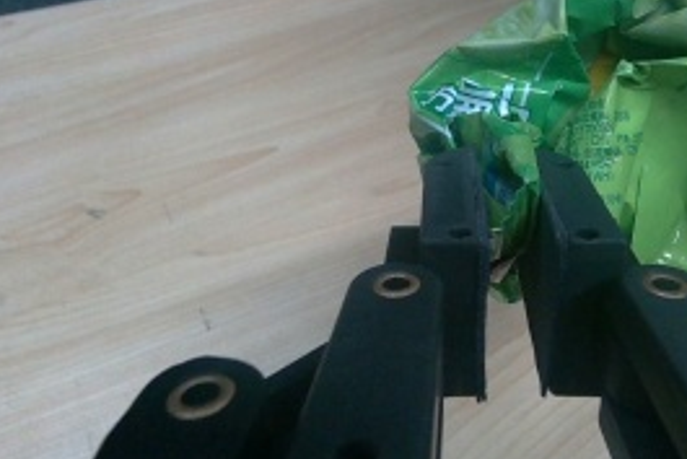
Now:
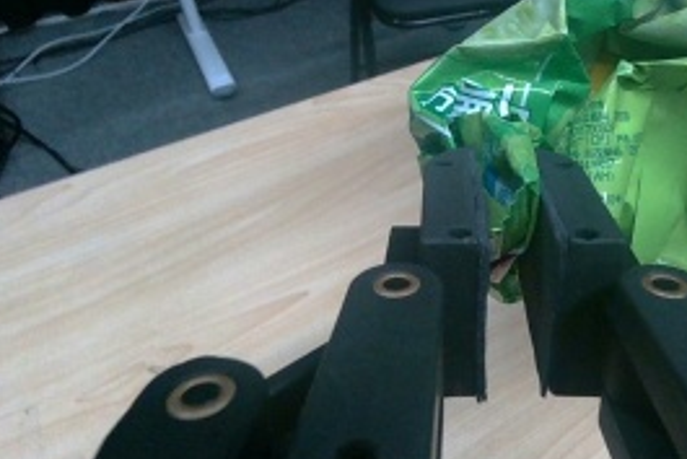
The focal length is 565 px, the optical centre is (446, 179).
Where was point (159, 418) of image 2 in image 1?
on the gripper
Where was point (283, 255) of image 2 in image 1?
[252, 110]
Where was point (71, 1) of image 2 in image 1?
out of view
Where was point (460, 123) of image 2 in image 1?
moved
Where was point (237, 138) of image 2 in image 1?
out of view
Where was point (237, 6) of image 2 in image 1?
out of view
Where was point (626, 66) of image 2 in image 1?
moved
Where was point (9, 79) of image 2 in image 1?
out of view
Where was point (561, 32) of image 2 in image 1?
moved
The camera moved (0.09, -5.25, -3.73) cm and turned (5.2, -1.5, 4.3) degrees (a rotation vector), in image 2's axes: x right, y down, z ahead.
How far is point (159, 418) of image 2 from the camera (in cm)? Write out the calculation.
In image 1: it moves with the camera, so can't triangulate
Depth: about 5.3 cm
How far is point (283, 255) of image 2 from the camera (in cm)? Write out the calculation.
In image 1: (252, 110)
Lens distortion: small
With the camera's turn undone = (252, 110) rotated by (-5.2, 1.5, -4.3) degrees = (267, 176)
Shift in y = 176 - 255 = -79 px
Pixels from centre = 176 - 179 = -3 px
Depth = (focal length * move down - pixels from centre * move ahead) / shift = (565 * (-5.25) - (-3) * (-3.73)) / (-79) = (-2966.25 - 11.19) / (-79) = -2977.44 / (-79) = 37.7 cm
